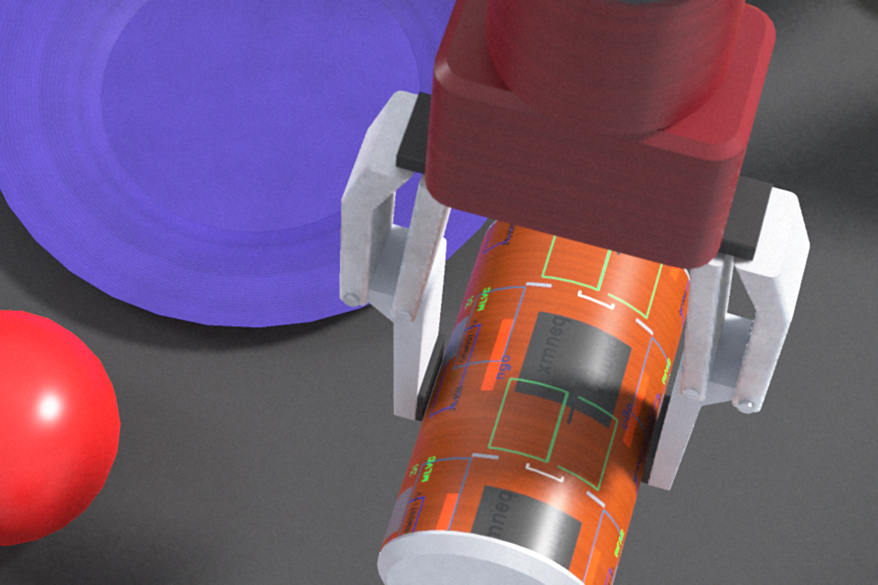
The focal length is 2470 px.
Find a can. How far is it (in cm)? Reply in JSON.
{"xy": [538, 417], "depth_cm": 69.3}
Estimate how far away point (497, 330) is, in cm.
71.4
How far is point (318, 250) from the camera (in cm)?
94.6
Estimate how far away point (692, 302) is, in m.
0.626
